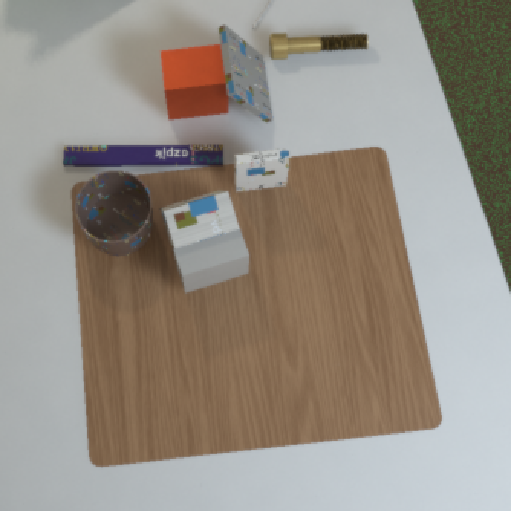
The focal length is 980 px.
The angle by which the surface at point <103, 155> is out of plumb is 88°.
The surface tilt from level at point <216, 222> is 24°.
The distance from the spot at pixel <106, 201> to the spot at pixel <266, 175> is 18 cm.
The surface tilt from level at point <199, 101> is 90°.
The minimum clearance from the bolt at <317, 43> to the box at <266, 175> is 14 cm.
